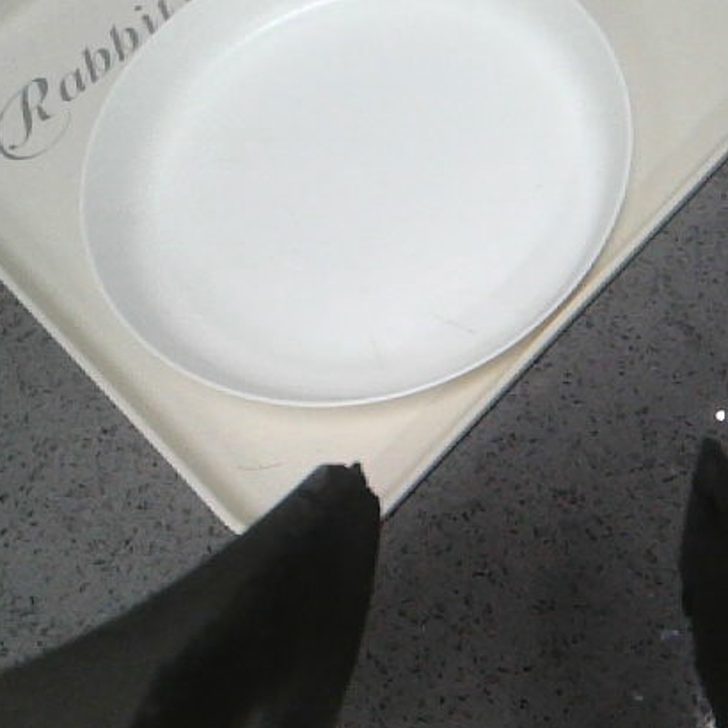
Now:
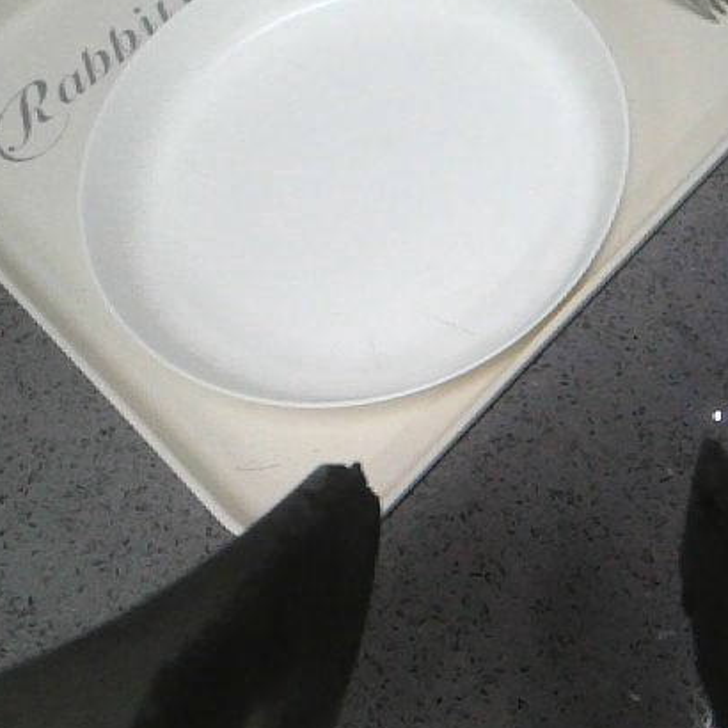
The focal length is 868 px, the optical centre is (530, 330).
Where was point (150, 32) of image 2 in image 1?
[151, 31]
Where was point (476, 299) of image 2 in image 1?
[479, 298]
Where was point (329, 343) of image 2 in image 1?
[331, 342]
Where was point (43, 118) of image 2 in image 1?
[44, 116]
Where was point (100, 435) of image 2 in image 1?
[102, 434]
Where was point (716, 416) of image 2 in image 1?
[719, 416]
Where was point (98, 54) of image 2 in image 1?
[99, 52]
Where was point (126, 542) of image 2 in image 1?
[128, 541]
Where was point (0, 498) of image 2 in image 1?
[2, 497]
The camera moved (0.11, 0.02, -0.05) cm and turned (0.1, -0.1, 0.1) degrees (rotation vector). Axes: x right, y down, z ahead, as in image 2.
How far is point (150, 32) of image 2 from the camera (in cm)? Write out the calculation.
Match in image 1: (151, 31)
Lens distortion: small
Without the rotation = (151, 31) rotated by (-0.1, 0.1, -0.1) degrees = (153, 34)
Parallax in x = 153 - 150 = 3 px, too small to triangulate
Estimated depth ≈ 34.5 cm
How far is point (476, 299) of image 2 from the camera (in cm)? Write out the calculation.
Match in image 1: (479, 298)
Lens distortion: small
Without the rotation = (479, 298) rotated by (-0.1, 0.1, -0.1) degrees = (480, 300)
Parallax in x = 480 - 476 = 4 px, too small to triangulate
Estimated depth ≈ 28.3 cm
